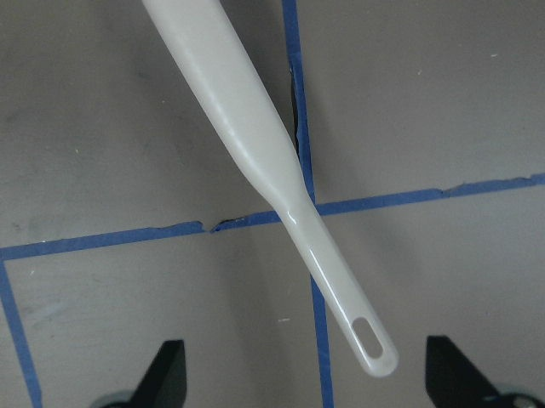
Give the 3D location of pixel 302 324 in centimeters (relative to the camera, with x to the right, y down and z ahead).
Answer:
(2.1, 10.3, 33.0)

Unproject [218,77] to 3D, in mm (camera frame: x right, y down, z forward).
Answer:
(-35, -73, 231)

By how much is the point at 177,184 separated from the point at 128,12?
121 millimetres

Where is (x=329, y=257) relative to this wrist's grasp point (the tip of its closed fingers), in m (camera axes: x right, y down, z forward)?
(0.021, -0.025, 0.084)

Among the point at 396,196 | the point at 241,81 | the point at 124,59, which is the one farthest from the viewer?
the point at 396,196

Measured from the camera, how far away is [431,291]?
0.34m

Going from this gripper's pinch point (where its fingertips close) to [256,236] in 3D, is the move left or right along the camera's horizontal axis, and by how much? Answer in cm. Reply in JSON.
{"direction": "left", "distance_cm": 2.7}

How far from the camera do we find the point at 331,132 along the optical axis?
0.972 ft

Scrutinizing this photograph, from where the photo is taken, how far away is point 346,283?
244 mm

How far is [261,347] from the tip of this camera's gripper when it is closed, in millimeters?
184

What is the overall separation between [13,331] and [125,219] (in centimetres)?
12.7

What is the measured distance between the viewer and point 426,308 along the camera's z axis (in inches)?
13.39

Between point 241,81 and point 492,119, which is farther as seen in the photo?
point 492,119

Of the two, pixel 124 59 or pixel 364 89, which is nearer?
pixel 124 59

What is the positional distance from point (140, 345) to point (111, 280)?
2.37 inches

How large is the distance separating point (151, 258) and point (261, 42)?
7.08 inches

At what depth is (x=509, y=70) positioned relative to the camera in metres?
0.30

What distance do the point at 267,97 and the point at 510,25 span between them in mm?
202

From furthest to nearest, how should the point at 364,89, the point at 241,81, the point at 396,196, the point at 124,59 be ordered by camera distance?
the point at 396,196, the point at 364,89, the point at 124,59, the point at 241,81

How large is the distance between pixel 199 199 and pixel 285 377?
0.17 m

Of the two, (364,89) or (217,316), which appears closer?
(364,89)

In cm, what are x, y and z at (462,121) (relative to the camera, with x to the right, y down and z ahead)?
(14.4, -6.3, 30.7)

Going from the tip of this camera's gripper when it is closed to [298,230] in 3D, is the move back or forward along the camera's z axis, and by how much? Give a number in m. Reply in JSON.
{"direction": "forward", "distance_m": 0.085}

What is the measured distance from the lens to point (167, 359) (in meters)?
0.13

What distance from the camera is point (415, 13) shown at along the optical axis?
0.933 feet

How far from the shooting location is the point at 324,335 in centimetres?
33.5

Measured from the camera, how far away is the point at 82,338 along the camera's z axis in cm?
31.2
